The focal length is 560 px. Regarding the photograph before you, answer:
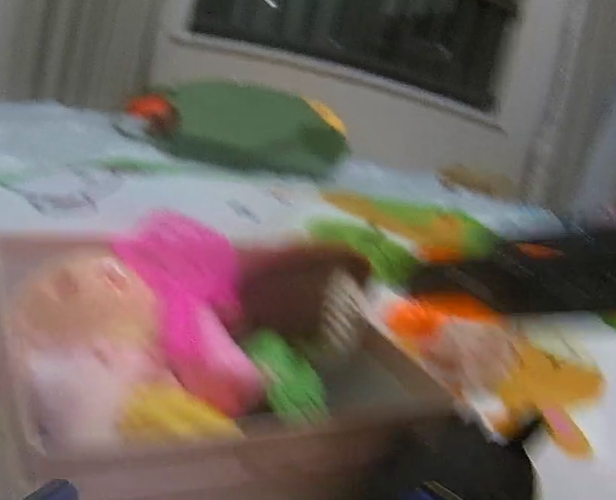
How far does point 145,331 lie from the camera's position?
0.253m

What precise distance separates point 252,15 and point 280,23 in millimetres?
121

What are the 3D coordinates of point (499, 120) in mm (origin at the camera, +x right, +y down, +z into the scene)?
(871, -607, 2421)

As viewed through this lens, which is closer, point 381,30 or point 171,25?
point 171,25

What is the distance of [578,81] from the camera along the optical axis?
7.505 ft

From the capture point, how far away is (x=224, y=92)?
1.150 meters

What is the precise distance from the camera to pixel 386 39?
2325 millimetres

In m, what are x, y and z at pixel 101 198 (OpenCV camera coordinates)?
(-0.225, -0.063, 0.594)

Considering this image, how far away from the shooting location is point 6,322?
0.688 feet

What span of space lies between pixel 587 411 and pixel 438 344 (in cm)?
14.8

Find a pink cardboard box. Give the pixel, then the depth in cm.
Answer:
(211, 468), 18.4 cm

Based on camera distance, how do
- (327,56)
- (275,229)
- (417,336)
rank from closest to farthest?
1. (417,336)
2. (275,229)
3. (327,56)

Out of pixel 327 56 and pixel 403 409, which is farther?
pixel 327 56

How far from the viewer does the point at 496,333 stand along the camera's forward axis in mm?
397

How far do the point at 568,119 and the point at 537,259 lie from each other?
2.552 meters

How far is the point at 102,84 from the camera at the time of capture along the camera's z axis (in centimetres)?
194.8

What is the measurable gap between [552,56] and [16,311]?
265.2cm

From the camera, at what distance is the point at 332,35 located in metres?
2.285
